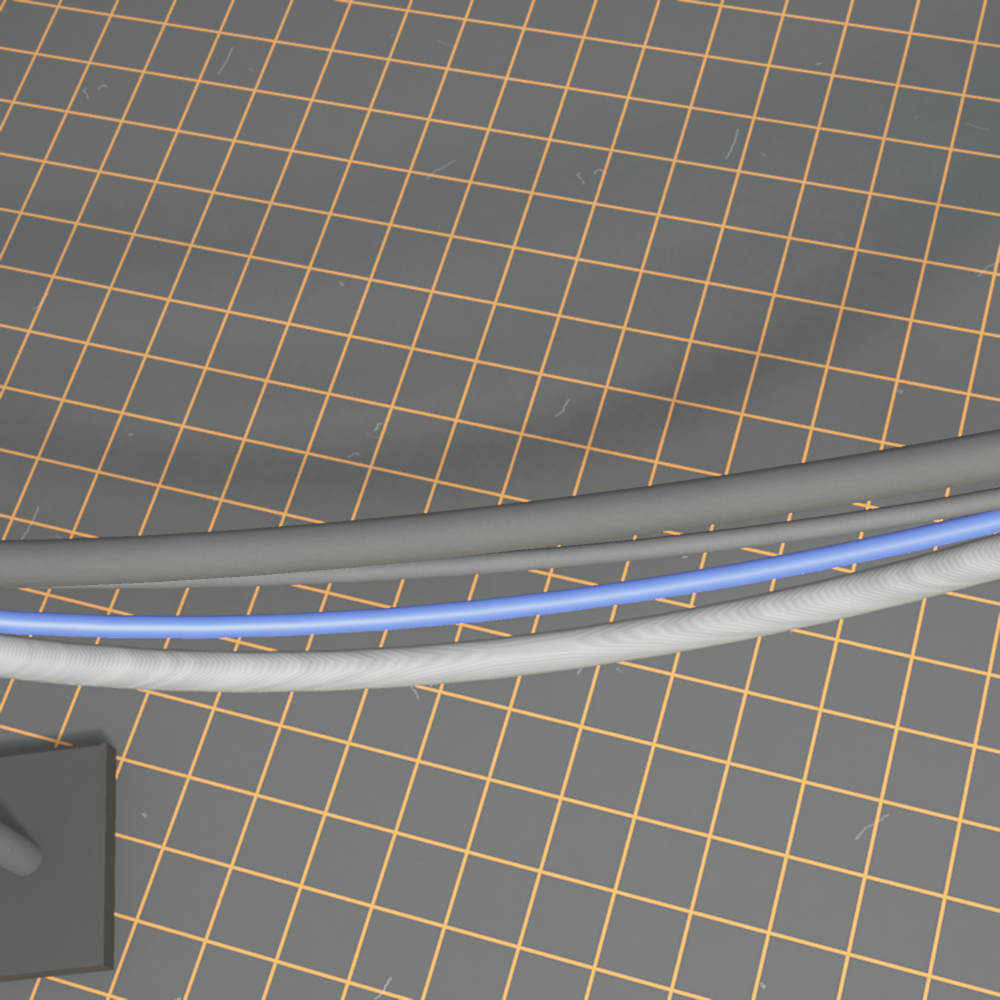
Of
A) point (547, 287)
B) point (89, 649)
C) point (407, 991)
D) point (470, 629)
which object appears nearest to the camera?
point (89, 649)

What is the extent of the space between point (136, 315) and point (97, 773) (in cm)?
19.9

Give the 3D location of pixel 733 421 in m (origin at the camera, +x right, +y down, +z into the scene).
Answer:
(0.089, -0.030, 0.670)

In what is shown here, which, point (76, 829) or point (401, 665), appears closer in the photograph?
point (401, 665)

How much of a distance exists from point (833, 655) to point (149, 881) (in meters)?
0.257

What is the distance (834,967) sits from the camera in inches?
23.00

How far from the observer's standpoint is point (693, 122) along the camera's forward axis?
728mm

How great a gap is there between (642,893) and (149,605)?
0.712 ft

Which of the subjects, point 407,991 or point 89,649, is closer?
point 89,649

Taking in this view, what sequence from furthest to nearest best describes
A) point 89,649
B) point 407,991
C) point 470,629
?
point 470,629, point 407,991, point 89,649

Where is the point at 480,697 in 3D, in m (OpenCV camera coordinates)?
(-0.007, 0.072, 0.639)

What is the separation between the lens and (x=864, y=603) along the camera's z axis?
1.456 ft

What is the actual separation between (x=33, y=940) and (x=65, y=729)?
0.082m

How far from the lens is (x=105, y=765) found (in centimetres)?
63.3

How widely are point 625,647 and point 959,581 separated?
8.7cm

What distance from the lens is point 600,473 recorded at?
0.669m

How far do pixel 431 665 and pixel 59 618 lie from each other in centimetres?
9.9

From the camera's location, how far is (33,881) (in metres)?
0.617

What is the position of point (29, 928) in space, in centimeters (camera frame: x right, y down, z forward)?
(-16.3, 14.9, 61.1)

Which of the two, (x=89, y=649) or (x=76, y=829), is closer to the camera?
(x=89, y=649)

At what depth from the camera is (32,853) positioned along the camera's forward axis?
24.12 inches

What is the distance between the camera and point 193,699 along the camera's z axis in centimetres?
65.4

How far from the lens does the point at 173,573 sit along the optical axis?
1.279 ft
